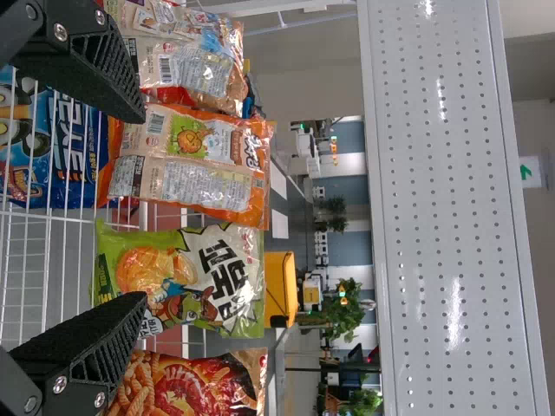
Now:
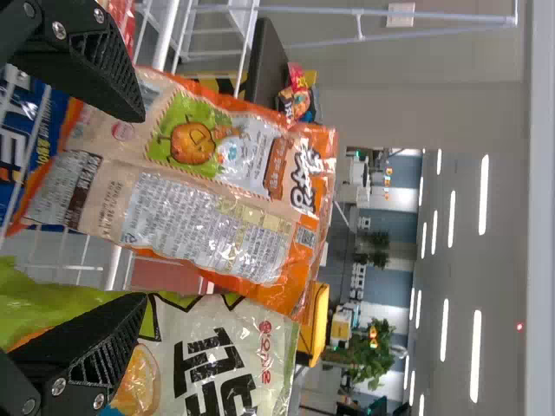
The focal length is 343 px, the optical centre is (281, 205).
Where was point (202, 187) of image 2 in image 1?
[199, 164]
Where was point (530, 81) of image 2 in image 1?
[362, 83]
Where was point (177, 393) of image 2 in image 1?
[206, 271]
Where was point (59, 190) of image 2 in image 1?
[125, 177]
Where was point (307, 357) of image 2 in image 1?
[284, 319]
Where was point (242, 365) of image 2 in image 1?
[236, 255]
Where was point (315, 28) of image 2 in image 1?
[242, 20]
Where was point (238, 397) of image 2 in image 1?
[237, 270]
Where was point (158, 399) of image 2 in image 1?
[196, 276]
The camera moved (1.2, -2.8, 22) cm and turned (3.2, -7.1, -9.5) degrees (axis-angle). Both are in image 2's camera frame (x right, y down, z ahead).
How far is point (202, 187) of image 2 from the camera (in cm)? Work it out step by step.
Same point in image 1: (199, 164)
Lens distortion: small
Corrected for the turn = (199, 164) rotated by (-3.2, 7.1, 9.5) degrees = (249, 175)
Shift in x = 249 - 202 = 47 px
Pixels from centre = 249 - 281 = -32 px
Depth = (focal length × move right - pixels from centre × move ahead) / shift = (343 × 1.2 - (-32) × 22) / 47 = (411.6 - (-704)) / 47 = 1115.6 / 47 = 23.7 cm
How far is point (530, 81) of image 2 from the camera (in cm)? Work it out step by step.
Same point in image 1: (362, 83)
Lens distortion: small
Corrected for the turn = (362, 83) rotated by (-3.2, 7.1, 9.5) degrees = (425, 118)
Shift in x = 425 - 530 = -105 px
Pixels from centre = 425 - 281 = 144 px
Depth = (focal length × move right - pixels from centre × move ahead) / shift = (343 × 1.2 - 144 × 22) / (-105) = (411.6 - 3168) / (-105) = -2756.4 / (-105) = 26.3 cm
